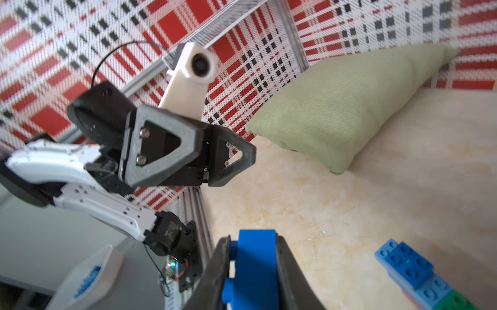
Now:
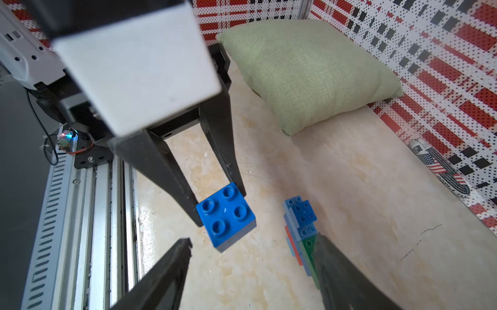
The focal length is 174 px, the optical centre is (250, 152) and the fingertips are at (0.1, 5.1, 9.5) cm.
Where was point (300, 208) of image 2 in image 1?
[397, 257]
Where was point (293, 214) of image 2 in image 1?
[395, 270]
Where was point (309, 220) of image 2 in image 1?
[421, 271]
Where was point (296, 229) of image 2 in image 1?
[414, 292]
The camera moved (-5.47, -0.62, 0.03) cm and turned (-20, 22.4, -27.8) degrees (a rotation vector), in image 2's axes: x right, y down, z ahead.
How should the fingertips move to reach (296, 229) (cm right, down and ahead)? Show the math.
Match in image 1: (414, 292)
Lens distortion: small, but non-square pixels can throw off triangulation
Depth ≈ 28.4 cm
Right of the camera ≈ 7.6 cm
Down from the camera ≈ 11.8 cm
From the fingertips = (right, down, depth) − fingertips = (7.6, 11.8, 28.4) − (0.1, 5.1, 9.5) = (7.5, 6.7, 18.9) cm
Would the fingertips close on that exact spot? no
